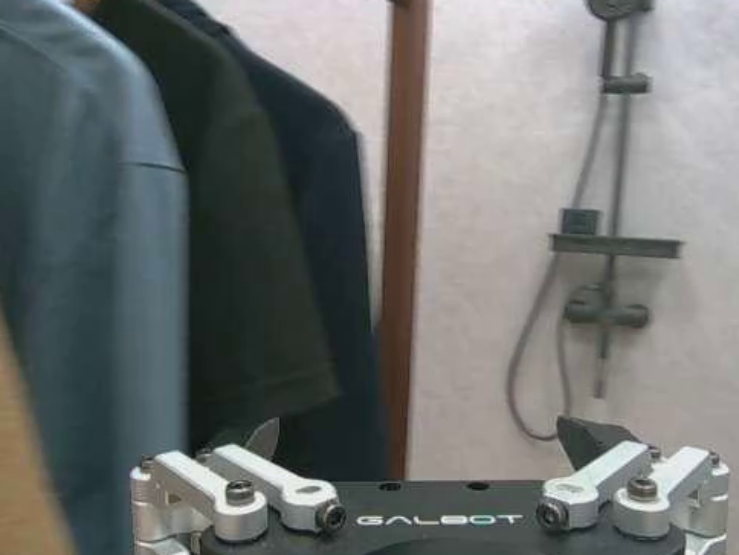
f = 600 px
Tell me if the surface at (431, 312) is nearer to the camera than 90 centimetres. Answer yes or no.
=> no
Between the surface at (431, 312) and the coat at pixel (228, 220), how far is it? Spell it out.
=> one hundred thirty-one centimetres
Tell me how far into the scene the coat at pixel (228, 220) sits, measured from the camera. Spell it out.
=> thirty centimetres
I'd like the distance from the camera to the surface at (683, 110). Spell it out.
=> one hundred thirty-five centimetres
